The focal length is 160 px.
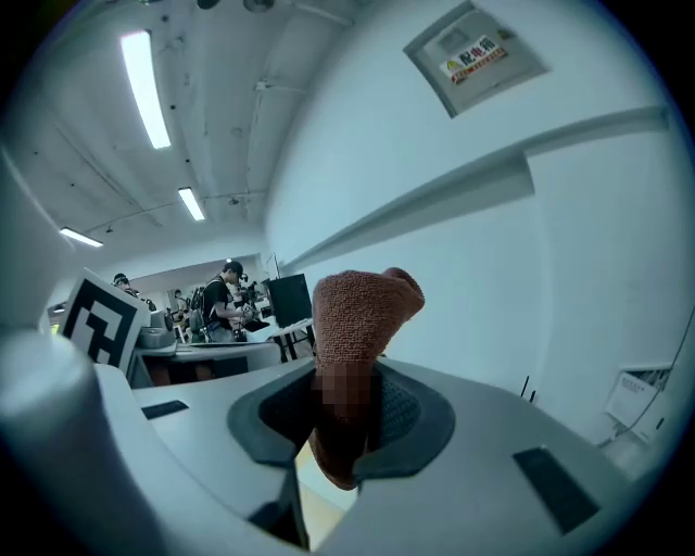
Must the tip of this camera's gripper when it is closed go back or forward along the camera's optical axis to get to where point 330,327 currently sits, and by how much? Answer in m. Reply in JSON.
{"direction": "back", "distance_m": 0.029}

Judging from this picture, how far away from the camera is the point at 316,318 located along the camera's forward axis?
8.8 cm

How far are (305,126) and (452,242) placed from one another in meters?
1.80

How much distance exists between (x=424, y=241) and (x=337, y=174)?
80.4 cm

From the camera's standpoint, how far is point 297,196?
183.8 cm

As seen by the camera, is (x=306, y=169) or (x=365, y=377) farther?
(x=306, y=169)

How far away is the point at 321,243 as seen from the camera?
63.33 inches

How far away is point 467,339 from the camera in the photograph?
713 millimetres

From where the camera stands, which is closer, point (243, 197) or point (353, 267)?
point (353, 267)

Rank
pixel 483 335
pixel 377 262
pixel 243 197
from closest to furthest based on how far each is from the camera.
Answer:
pixel 483 335
pixel 377 262
pixel 243 197

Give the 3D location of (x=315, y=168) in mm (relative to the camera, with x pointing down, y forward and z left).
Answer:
(-979, 1370, 286)

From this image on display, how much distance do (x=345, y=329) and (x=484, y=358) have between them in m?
0.99

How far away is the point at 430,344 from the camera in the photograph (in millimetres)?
913

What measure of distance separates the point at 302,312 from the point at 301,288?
9.88 inches

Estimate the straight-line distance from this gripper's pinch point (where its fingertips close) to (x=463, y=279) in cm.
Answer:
83.6

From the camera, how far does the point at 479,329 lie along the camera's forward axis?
0.66 metres

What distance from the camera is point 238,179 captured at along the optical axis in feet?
8.48

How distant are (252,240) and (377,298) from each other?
5.09 metres

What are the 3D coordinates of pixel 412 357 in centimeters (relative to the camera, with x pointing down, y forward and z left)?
(60.1, 104.7, -47.0)

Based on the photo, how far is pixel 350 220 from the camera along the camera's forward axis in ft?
3.63

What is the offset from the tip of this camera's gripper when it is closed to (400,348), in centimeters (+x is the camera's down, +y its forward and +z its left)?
(50.7, 103.0, -41.2)

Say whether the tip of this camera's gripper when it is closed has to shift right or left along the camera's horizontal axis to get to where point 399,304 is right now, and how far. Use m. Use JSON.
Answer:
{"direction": "right", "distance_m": 0.035}

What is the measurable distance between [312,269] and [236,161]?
90.02 inches

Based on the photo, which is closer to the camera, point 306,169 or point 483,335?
point 483,335

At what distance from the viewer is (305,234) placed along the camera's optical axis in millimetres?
1792

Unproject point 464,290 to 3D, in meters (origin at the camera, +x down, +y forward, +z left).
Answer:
(0.085, 0.709, -0.585)

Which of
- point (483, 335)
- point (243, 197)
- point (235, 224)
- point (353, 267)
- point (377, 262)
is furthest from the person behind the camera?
point (235, 224)
